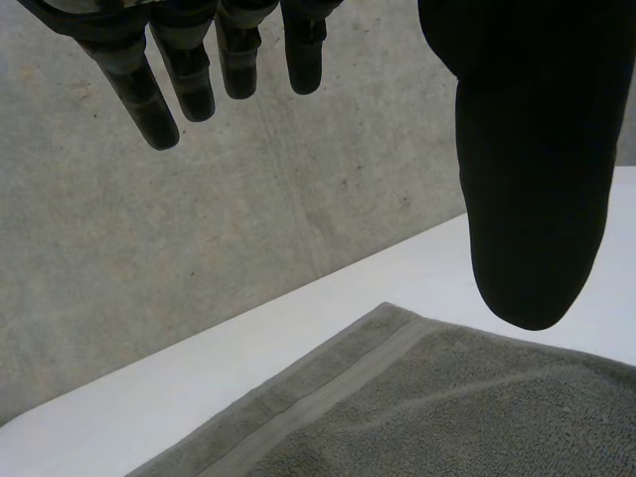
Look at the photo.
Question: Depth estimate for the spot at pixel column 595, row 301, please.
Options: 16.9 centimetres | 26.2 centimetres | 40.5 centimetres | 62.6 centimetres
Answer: 40.5 centimetres

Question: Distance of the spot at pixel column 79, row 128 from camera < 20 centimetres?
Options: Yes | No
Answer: No

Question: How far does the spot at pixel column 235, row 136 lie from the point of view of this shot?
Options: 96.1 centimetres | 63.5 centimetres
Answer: 63.5 centimetres

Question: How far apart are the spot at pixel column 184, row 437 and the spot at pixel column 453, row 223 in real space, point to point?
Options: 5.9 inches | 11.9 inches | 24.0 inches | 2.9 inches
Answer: 24.0 inches

